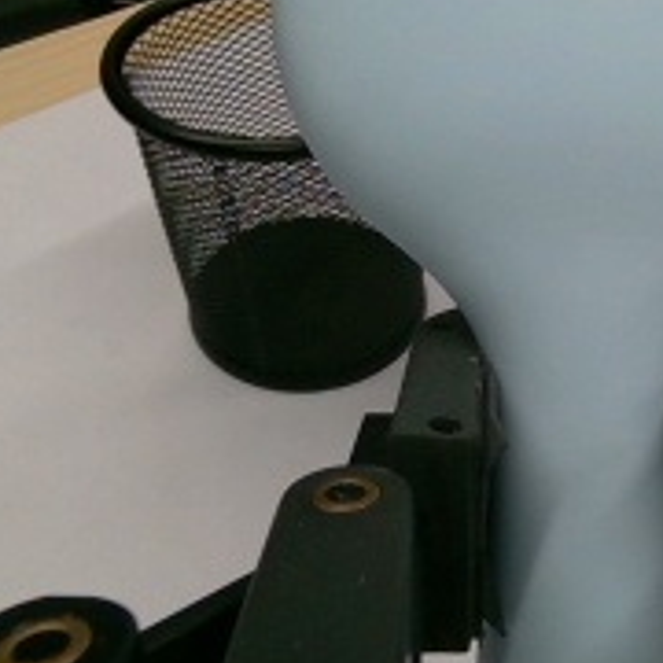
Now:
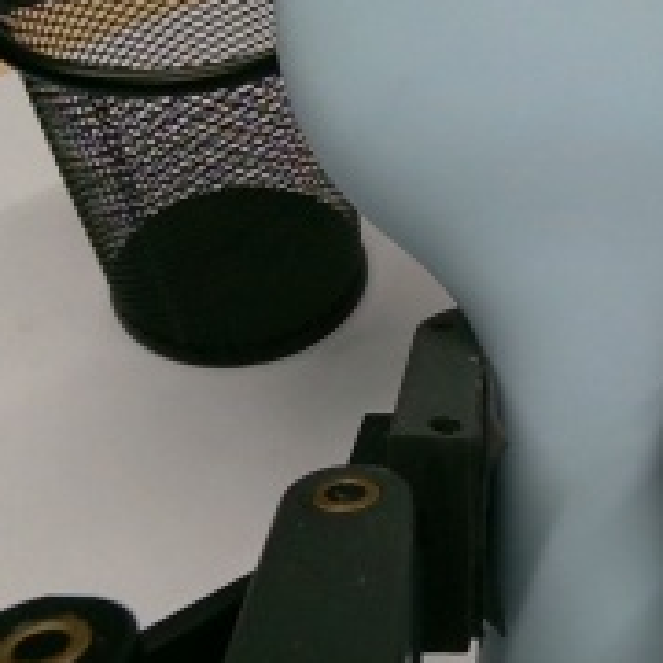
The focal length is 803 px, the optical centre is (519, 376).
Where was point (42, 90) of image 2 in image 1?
[156, 148]
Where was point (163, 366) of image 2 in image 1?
[245, 390]
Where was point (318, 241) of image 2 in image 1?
[383, 275]
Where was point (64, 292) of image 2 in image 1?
[142, 317]
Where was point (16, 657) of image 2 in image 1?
on the gripper
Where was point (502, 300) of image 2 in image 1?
moved
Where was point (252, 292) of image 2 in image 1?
[327, 325]
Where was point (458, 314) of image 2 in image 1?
on the gripper
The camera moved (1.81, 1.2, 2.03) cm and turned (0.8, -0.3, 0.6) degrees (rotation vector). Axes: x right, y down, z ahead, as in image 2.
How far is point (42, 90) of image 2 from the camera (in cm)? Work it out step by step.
Same point in image 1: (156, 148)
Lens distortion: small
Corrected for the turn = (156, 148) rotated by (-0.8, 0.3, -0.6) degrees = (160, 164)
Parallax in x = 160 − 42 = 118 px
Pixels from centre = 160 − 519 = -359 px
Depth = (focal length × move right − pixels from centre × move ahead) / parallax = (803 × 1.81 − (-359) × 2.03) / 118 = (1453.43 − (-728.77)) / 118 = 2182.2 / 118 = 18.5 cm
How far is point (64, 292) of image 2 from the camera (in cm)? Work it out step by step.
Same point in image 1: (142, 317)
Lens distortion: small
Corrected for the turn = (142, 317) rotated by (-0.8, 0.3, -0.6) degrees = (147, 332)
Parallax in x = 147 − 64 = 83 px
Pixels from centre = 147 − 519 = -372 px
Depth = (focal length × move right − pixels from centre × move ahead) / parallax = (803 × 1.81 − (-372) × 2.03) / 83 = (1453.43 − (-755.16)) / 83 = 2208.59 / 83 = 26.6 cm
